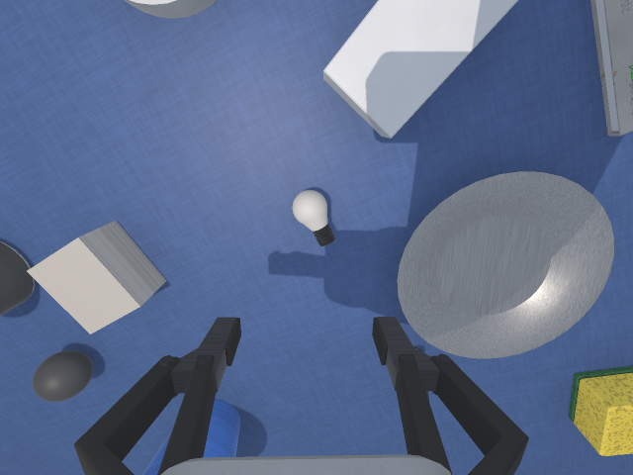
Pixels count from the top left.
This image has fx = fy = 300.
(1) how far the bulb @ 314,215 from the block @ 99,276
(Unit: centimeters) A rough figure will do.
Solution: The direct distance between the bulb @ 314,215 and the block @ 99,276 works out to 16cm.
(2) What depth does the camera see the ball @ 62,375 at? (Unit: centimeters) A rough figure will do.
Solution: From where the picture was taken, the ball @ 62,375 is about 26cm away.
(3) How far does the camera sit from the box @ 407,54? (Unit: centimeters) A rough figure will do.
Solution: The z-distance from the camera to the box @ 407,54 is 17cm.
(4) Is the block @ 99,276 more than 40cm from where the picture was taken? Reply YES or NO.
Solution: NO
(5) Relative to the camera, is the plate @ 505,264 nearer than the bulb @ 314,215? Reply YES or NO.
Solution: NO
